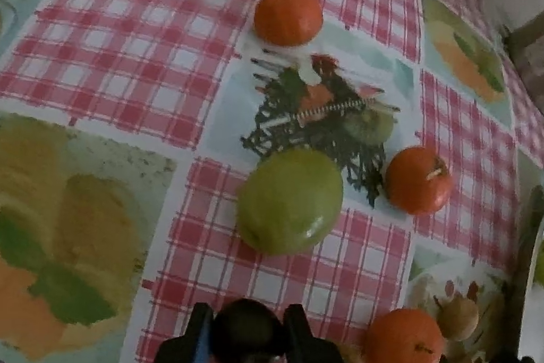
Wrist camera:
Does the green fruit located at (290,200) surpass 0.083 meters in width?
No
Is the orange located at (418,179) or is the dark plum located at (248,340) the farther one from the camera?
The orange is further.
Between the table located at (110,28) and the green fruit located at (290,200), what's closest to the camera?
The green fruit is the nearer one.
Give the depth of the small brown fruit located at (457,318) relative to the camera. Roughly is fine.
Approximately 0.15 meters.
